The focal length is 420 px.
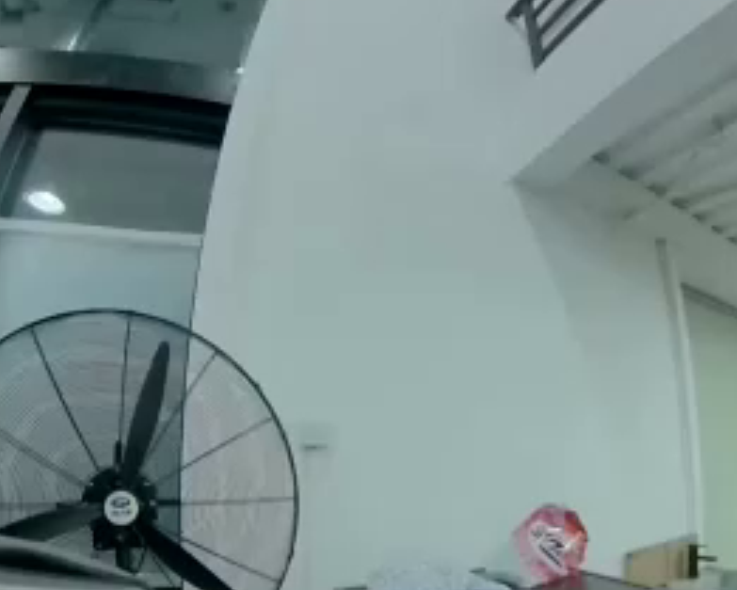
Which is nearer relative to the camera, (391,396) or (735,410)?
(391,396)

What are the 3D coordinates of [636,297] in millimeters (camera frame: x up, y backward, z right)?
(39, -2001, 1404)

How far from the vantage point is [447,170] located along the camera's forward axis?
5.826ft

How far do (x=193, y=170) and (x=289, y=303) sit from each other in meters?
0.86

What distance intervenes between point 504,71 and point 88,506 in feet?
8.24

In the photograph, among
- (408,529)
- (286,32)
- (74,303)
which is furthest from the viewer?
(286,32)

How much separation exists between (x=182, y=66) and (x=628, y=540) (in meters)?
2.92

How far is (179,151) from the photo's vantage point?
1823 mm

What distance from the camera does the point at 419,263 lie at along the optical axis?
1.57 metres

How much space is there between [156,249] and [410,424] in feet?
3.78

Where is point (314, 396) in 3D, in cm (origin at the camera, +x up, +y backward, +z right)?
(-30.2, -127.3, -16.8)

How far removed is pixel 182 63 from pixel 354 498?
193.9 cm

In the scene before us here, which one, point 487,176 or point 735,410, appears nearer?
point 487,176

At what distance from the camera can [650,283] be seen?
209.0 cm

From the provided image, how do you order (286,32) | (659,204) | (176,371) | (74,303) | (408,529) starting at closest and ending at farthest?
1. (176,371)
2. (408,529)
3. (74,303)
4. (286,32)
5. (659,204)

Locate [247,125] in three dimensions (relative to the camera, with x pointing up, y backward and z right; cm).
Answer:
(60.5, -153.0, -43.2)

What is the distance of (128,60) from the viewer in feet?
5.81

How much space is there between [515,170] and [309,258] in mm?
1039

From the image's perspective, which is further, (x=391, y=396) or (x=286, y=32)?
(x=286, y=32)

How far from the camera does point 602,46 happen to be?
1.42 m

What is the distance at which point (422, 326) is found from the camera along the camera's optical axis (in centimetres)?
148.2

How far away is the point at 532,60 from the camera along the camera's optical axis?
2300 mm

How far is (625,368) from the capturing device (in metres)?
1.79
